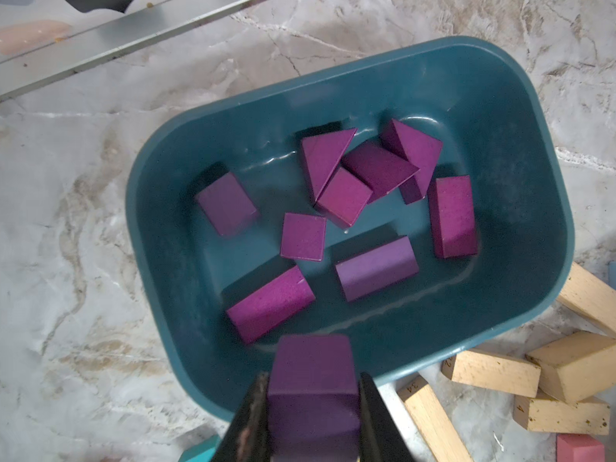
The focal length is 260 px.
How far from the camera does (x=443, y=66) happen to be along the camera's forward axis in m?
0.164

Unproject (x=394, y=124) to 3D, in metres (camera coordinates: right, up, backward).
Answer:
(0.061, 0.070, -0.182)

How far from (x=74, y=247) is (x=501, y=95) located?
0.306 metres

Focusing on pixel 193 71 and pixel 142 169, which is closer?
pixel 142 169

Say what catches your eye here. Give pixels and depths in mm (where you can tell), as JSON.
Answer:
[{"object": "purple brick", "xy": [312, 359]}, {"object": "storage bin", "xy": [511, 119], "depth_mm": 164}]

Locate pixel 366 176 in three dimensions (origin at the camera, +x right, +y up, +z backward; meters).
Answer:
(0.042, 0.035, -0.181)

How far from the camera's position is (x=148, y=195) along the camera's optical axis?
0.150 m

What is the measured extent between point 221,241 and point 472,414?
0.802ft

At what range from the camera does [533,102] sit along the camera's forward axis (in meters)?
0.151

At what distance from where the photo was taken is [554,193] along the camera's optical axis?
148mm

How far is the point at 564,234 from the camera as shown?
0.476 feet

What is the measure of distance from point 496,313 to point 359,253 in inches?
3.65

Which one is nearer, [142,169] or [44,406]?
[142,169]

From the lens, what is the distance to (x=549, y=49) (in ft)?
0.758

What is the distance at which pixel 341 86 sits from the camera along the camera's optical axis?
0.151m

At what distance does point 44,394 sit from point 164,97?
216 millimetres

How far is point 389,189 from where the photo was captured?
172 millimetres
